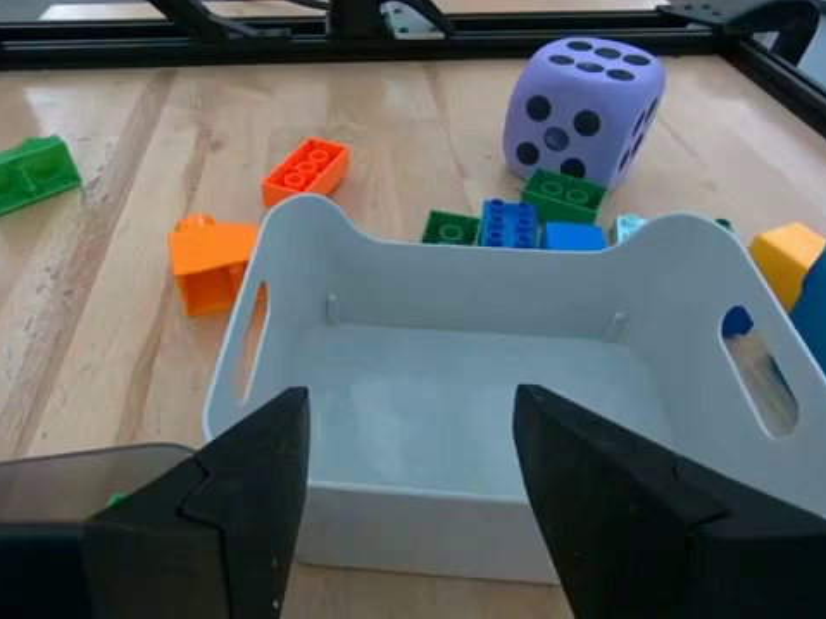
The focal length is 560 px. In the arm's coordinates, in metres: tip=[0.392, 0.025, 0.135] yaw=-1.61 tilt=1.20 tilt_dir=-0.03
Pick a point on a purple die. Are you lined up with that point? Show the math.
Purple die: at (588, 90)
Spot straight below the gripper: below the image
Offset right in the image: about 0.127 m
Offset up in the image: about 0.267 m
Image right, in the arm's axes = (cos(yaw), sin(yaw)) = (cos(-1.61), sin(-1.61)) = (-0.039, -0.999)
Image up, in the arm's axes = (-sin(yaw), cos(yaw)) = (0.999, -0.039)
Move = offset right * image right + offset up * image up = 0.127 * (-0.039, -0.999) + 0.267 * (0.999, -0.039) = (0.262, -0.137) m
Goal = tip + move = (0.392, 0.025) + (0.262, -0.137) = (0.654, -0.112) m
Length of the move = sqrt(0.262^2 + (-0.137)^2) = 0.296 m
Lined up (within 0.02 m)? 0.296 >= 0.02, so no
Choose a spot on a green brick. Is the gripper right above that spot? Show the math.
Green brick: at (21, 173)
Spot straight below the gripper: below the image
Offset right in the image: about -0.234 m
Offset up in the image: about 0.263 m
Image right, in the arm's axes = (cos(yaw), sin(yaw)) = (cos(-1.61), sin(-1.61)) = (-0.039, -0.999)
Image up, in the arm's axes = (-sin(yaw), cos(yaw)) = (0.999, -0.039)
Move = offset right * image right + offset up * image up = -0.234 * (-0.039, -0.999) + 0.263 * (0.999, -0.039) = (0.272, 0.224) m
Goal = tip + move = (0.392, 0.025) + (0.272, 0.224) = (0.664, 0.249) m
Length of the move = sqrt(0.272^2 + 0.224^2) = 0.352 m
Lined up (within 0.02 m)? 0.352 >= 0.02, so no
